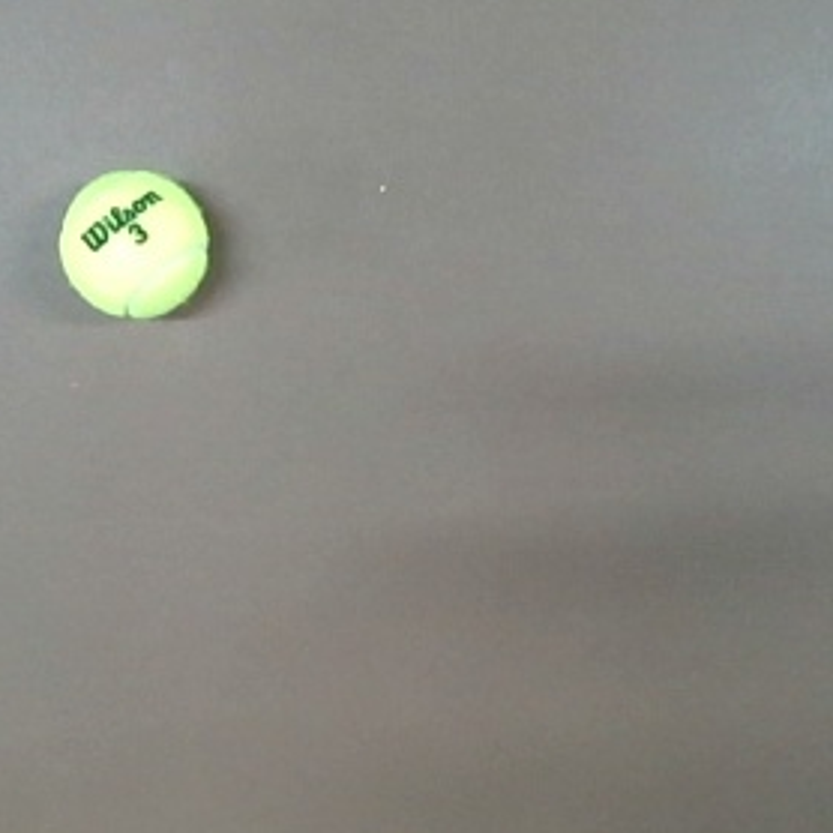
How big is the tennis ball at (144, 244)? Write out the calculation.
Physical span ≈ 6.6 cm
Endpoints: (61, 244), (208, 244)
Span in the image = 208 - 61 = 147 px
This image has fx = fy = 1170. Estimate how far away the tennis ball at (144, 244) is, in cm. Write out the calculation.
Depth = focal length * physical span / span in the image = 1170 * 6.6 / 147 = 52.5 cm
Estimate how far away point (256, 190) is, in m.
0.58
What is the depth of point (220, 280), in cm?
58.4
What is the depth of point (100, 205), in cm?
52.2
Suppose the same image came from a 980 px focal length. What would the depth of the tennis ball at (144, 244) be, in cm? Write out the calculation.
Depth = focal length * physical span / span in the image = 980 * 6.6 / 147 = 44.0 cm
